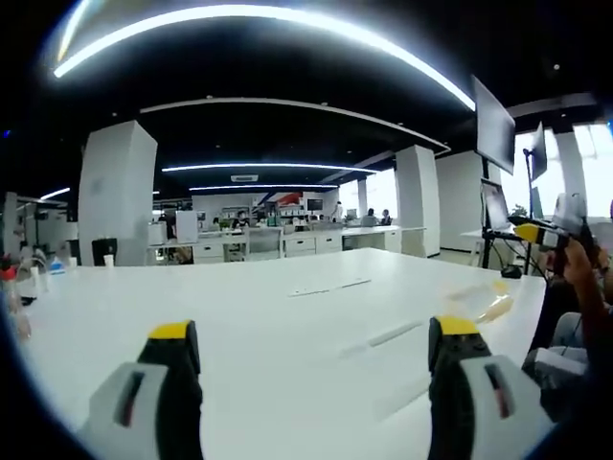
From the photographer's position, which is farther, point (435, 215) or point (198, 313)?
point (435, 215)

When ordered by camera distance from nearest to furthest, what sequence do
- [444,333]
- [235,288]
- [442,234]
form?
[444,333] < [235,288] < [442,234]

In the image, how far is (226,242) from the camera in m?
2.41

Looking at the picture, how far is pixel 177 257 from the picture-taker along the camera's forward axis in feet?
12.31

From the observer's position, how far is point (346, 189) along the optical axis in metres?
6.22

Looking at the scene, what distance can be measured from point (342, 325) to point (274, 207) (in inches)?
210.05

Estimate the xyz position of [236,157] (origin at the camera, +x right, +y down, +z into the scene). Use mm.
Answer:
(-1790, -1724, 4421)

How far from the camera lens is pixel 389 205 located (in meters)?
5.68

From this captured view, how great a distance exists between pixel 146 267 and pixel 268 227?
1528mm

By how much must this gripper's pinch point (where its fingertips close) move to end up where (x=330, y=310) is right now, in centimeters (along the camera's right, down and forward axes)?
(5.3, 15.1, 34.4)

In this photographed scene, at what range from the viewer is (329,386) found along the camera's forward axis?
0.21 meters

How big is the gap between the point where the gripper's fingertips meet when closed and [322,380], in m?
0.20

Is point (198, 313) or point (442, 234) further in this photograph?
point (442, 234)

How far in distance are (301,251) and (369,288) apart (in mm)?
2038

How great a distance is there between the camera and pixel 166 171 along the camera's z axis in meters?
4.20

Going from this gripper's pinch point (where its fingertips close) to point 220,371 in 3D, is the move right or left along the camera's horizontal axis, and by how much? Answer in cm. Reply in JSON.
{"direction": "left", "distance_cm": 13.8}

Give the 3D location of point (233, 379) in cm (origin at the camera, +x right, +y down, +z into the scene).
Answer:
(-11.4, 22.2, 22.0)

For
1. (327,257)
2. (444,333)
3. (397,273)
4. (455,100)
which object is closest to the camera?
(444,333)

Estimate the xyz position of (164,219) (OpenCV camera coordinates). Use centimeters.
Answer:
(-212.3, -13.6, 237.1)

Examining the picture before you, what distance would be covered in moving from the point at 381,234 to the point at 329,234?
963mm

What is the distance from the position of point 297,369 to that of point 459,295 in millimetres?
469

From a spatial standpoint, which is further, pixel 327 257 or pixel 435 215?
pixel 435 215

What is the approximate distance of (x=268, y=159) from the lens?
4843mm

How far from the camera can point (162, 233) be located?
2121mm

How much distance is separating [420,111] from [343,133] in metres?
1.64

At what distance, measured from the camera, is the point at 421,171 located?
395.4 centimetres

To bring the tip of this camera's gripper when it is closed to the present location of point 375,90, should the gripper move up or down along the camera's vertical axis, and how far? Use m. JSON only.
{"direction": "up", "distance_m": 2.054}
